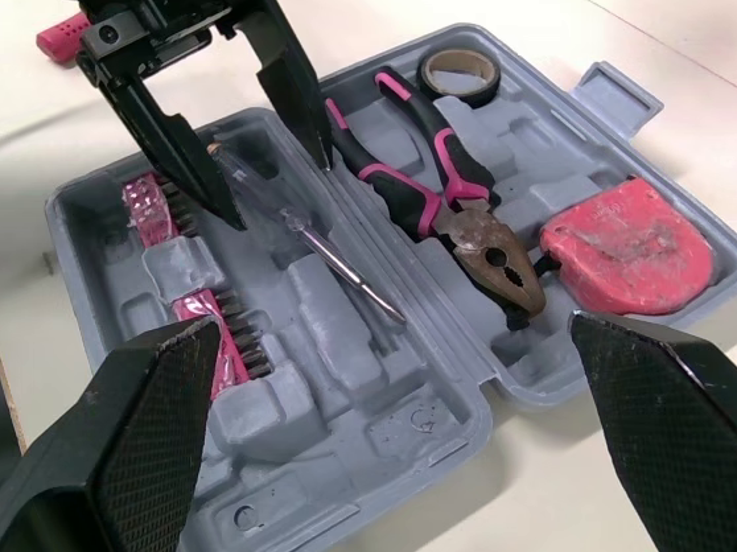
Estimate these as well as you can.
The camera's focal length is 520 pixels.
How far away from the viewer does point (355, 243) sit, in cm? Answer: 21.6 cm
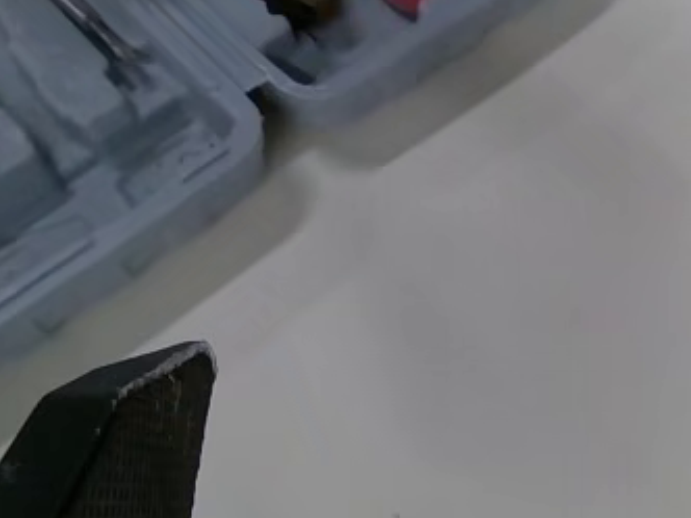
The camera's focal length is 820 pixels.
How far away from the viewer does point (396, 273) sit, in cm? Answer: 21.9 cm
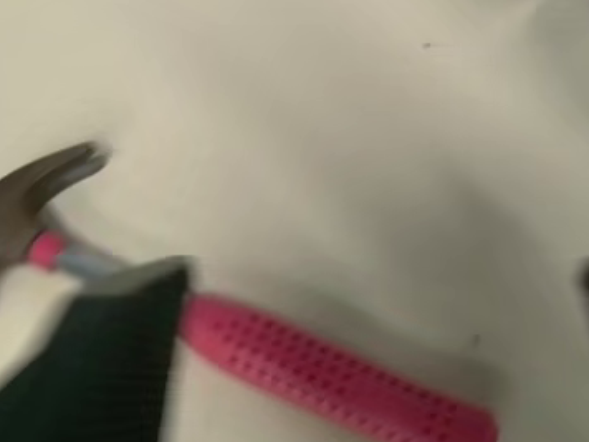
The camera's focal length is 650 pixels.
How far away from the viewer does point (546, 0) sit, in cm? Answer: 24.3 cm
